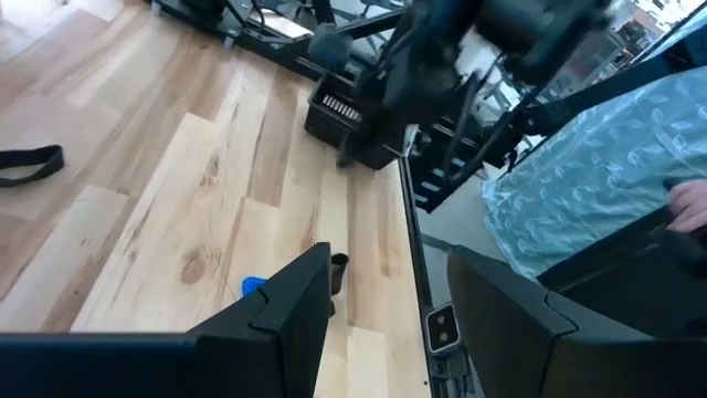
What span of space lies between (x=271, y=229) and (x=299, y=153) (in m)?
0.142

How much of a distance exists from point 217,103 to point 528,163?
219.4 cm

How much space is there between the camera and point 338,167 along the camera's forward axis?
0.513 metres

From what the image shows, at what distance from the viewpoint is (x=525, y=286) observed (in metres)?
0.076

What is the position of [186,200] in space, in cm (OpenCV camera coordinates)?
(-17.1, -0.2, 36.0)

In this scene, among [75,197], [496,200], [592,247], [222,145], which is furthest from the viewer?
[496,200]

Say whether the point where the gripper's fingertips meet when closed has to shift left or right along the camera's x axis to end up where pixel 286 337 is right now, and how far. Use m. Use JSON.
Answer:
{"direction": "left", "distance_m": 0.022}

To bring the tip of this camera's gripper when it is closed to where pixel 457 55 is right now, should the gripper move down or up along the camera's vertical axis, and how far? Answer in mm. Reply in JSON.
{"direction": "up", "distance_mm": 146}

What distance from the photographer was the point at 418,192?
815 millimetres

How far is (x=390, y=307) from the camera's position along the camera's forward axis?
1.323ft

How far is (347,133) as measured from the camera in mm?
503

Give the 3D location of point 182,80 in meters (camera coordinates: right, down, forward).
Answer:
(-0.226, -0.160, 0.466)

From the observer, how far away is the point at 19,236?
270 millimetres

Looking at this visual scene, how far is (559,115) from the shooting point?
2.211 ft

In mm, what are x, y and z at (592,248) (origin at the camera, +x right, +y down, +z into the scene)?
(1220, 237, 1826)

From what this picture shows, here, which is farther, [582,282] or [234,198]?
[582,282]

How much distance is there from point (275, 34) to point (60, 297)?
1.696 feet

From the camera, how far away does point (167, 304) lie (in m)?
0.292

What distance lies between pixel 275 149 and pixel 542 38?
328mm

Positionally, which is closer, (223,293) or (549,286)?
(223,293)

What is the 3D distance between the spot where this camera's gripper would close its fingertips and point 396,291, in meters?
0.326

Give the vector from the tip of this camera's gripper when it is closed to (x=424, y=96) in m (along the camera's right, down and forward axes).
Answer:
(0.043, -0.101, 0.168)

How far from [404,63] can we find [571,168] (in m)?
1.959

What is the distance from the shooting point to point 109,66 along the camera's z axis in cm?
41.8

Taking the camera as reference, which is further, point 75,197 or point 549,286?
point 549,286

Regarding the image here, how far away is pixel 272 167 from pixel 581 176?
191.8cm

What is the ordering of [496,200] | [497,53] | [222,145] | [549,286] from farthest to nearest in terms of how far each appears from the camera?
[496,200], [549,286], [222,145], [497,53]
